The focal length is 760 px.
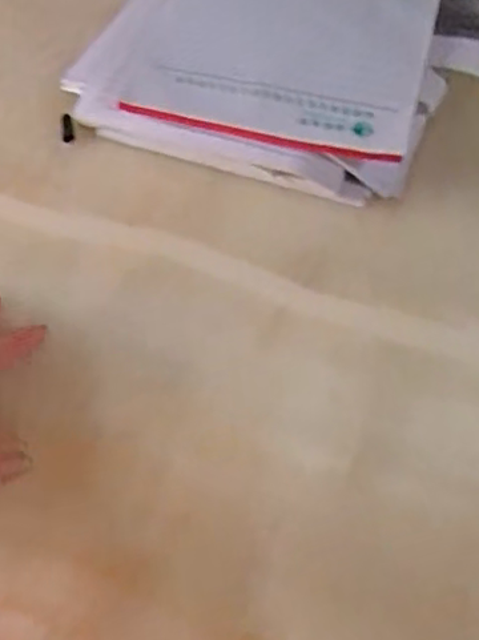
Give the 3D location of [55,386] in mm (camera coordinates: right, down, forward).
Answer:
(-101, 36, 414)

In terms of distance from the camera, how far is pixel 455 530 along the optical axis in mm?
399

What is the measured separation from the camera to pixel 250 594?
1.240 ft

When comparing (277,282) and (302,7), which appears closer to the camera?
(277,282)

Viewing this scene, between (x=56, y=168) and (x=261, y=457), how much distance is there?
0.250 meters

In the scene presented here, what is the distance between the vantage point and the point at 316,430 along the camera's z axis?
0.420 metres

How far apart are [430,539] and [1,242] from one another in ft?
0.999

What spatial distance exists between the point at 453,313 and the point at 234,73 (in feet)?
0.689

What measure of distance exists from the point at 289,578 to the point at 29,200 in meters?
0.290

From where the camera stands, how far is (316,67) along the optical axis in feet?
1.641

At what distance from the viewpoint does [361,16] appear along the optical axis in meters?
0.524

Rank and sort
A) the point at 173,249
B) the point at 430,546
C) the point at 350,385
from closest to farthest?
the point at 430,546 < the point at 350,385 < the point at 173,249

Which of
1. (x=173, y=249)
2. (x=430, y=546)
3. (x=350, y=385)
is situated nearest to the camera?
(x=430, y=546)

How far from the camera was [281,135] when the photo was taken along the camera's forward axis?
1.612ft

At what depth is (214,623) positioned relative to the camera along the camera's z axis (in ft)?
1.215

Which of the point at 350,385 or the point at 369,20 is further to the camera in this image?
the point at 369,20

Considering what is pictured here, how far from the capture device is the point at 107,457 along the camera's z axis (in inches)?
15.82

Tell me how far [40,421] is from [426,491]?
20.5 cm

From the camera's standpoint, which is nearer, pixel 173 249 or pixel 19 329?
pixel 19 329

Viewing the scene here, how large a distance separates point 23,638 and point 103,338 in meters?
0.159

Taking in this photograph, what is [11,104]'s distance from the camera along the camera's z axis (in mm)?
548

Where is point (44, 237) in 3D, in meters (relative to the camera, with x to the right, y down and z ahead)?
(-0.127, -0.054, 0.484)

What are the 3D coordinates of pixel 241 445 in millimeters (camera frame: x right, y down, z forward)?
(1, 66, 413)
